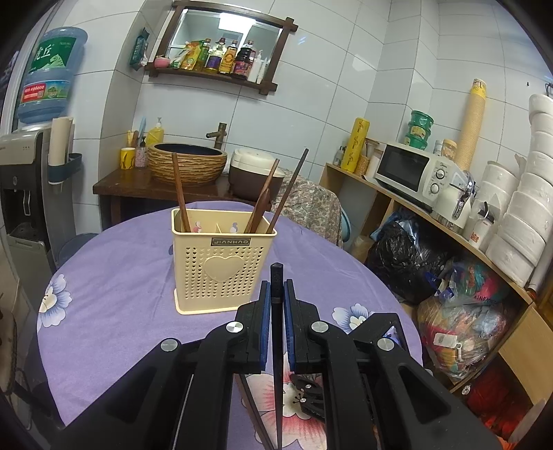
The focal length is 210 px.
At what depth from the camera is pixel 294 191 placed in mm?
961

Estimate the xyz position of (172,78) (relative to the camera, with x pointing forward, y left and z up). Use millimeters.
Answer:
(840, 582, 852)

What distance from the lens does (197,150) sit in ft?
3.355

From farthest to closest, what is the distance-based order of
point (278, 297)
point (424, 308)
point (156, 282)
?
1. point (424, 308)
2. point (156, 282)
3. point (278, 297)

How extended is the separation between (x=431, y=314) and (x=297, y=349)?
82.0 cm

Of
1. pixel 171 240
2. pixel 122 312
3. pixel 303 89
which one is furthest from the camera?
pixel 303 89

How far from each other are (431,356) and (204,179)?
112.6 centimetres

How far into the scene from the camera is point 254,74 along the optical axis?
915 mm

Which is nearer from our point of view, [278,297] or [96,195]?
[278,297]

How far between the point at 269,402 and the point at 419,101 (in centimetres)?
160.0

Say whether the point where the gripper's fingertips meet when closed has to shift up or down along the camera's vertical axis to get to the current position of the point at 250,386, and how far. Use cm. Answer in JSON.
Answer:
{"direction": "down", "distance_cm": 16.9}

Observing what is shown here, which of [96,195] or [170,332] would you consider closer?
[170,332]

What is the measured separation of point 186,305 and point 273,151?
1147mm

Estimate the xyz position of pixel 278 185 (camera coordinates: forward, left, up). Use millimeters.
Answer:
(871, -3, 195)

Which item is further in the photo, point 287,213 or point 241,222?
point 287,213

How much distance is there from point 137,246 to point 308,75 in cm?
131.0

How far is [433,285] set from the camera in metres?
0.650

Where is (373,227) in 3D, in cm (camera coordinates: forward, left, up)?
(124.4, -60.2, 3.2)

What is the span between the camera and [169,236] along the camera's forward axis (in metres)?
0.466

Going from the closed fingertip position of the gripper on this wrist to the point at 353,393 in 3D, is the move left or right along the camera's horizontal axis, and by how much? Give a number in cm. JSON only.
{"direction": "right", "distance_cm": 2.1}

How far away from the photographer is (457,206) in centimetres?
58.7

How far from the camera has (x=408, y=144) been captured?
932 millimetres

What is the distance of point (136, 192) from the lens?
69.0 centimetres

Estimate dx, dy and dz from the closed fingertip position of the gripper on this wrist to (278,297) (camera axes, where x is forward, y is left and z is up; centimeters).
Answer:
(-1.8, -0.1, -0.1)

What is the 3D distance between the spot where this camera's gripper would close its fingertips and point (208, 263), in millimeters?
167

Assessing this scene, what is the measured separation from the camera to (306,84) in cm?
108.7

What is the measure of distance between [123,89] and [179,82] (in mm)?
348
